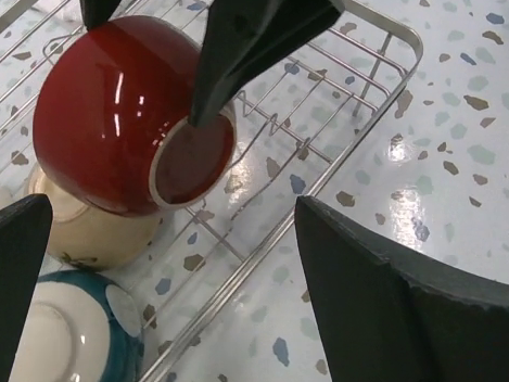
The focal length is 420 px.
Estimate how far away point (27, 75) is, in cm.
49.0
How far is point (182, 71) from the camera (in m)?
0.202
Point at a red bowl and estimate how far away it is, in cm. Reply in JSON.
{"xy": [113, 136], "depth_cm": 19.1}
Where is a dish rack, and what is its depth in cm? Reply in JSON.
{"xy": [305, 112], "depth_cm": 40.1}
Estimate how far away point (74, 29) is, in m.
0.506
